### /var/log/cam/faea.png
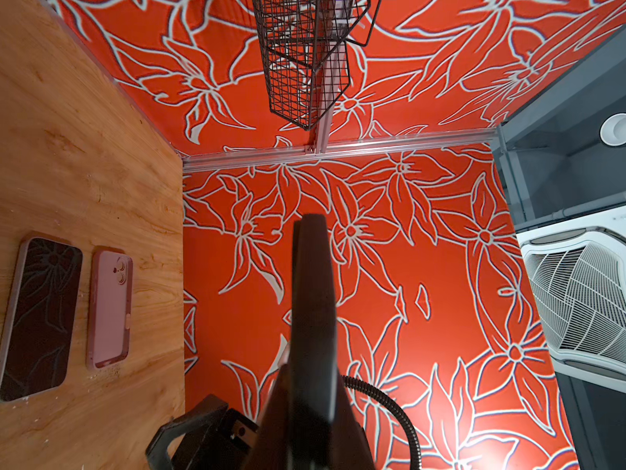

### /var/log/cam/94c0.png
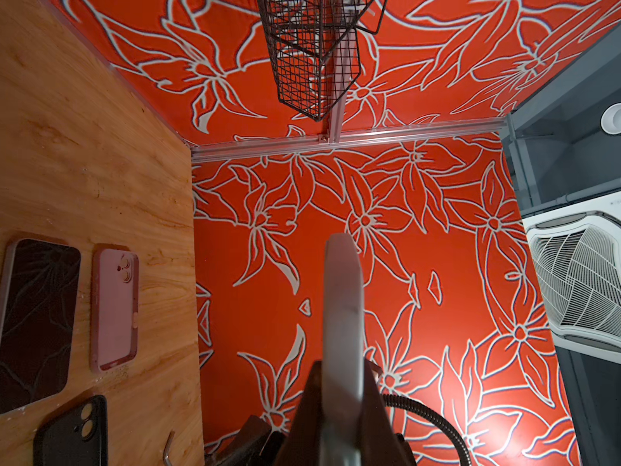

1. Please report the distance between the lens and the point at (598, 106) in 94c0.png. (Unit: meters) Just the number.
2.022
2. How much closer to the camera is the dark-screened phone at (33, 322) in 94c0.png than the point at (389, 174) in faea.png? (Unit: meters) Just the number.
0.516
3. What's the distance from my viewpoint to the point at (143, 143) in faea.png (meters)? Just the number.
0.508
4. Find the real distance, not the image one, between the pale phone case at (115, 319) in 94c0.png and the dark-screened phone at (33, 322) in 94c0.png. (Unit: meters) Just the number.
0.112
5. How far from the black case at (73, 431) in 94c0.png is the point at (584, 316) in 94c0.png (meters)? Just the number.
2.465
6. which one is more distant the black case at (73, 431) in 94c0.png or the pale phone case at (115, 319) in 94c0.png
pale phone case
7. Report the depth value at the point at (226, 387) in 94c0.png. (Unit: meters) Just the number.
0.705
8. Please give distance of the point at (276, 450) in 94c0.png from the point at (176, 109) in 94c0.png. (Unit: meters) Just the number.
0.628
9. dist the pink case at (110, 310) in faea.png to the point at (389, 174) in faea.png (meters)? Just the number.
0.734
